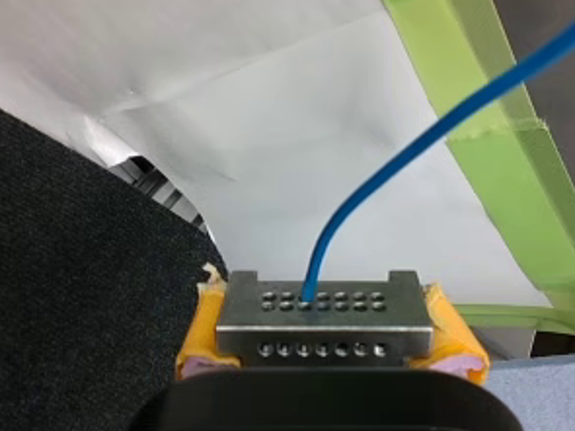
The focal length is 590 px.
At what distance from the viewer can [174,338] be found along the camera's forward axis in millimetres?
456

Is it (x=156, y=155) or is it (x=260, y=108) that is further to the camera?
(x=156, y=155)

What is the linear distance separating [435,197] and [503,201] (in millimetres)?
34

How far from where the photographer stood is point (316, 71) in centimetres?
27.2

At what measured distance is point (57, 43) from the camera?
37.8 centimetres

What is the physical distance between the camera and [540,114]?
9.01 inches

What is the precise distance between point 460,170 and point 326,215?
0.347 feet

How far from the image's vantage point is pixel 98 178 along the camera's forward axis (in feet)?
1.53

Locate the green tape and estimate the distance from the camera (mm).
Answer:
(499,170), 259 mm

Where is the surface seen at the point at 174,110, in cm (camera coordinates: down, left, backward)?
(-6.6, 7.0, -37.1)

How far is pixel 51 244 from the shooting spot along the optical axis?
435mm

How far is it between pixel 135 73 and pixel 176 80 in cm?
3.5

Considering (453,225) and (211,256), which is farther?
(211,256)

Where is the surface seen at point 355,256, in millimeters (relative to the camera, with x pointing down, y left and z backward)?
(26, -43, -370)

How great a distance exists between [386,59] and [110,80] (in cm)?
21.2

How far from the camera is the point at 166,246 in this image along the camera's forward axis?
1.552 ft

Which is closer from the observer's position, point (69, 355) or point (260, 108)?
point (260, 108)

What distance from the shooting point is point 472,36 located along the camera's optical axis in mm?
217
